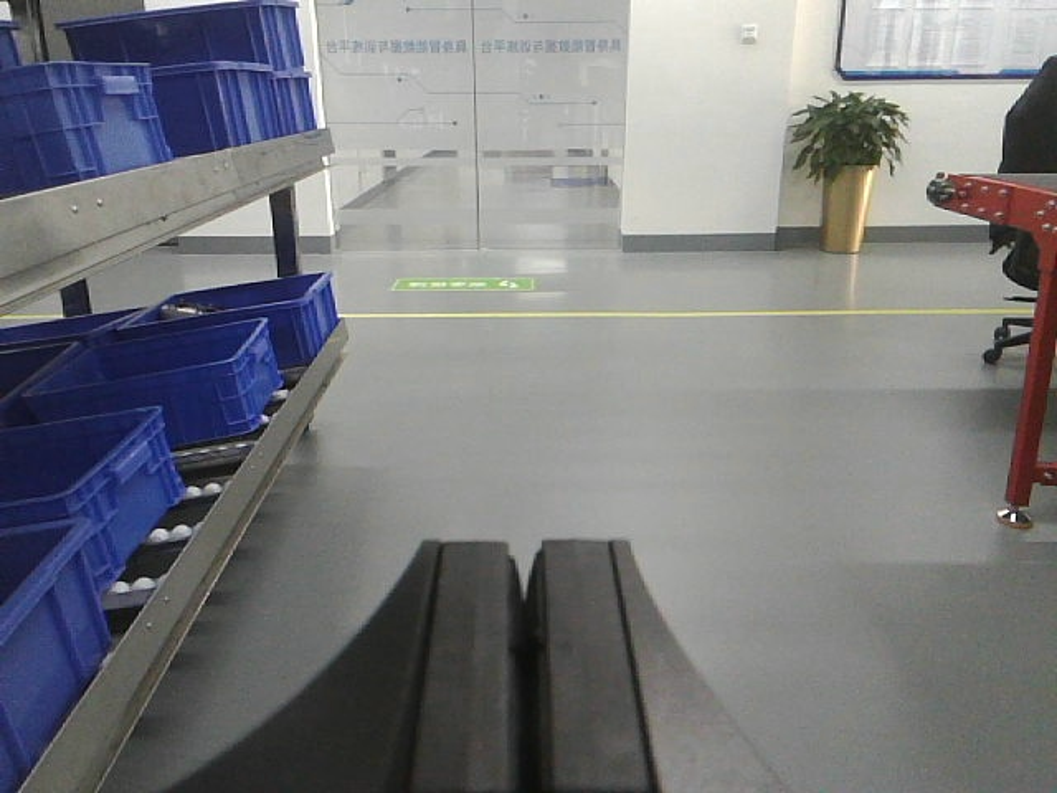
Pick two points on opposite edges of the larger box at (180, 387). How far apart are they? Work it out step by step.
Real size ~ 47.8 cm
Opposite edges: (39, 417), (276, 367)
Size in the image = sqrt((276 - 39)**2 + (417 - 367)**2) = 242 px
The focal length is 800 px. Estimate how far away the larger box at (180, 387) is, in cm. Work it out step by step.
Depth = focal length * real size / size in the image = 800 * 47.8 / 242 = 158.0 cm
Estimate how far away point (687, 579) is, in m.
1.737
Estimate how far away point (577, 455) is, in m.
2.301
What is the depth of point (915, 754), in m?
1.286
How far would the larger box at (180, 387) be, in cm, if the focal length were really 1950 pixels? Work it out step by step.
Depth = focal length * real size / size in the image = 1950 * 47.8 / 242 = 385.2 cm
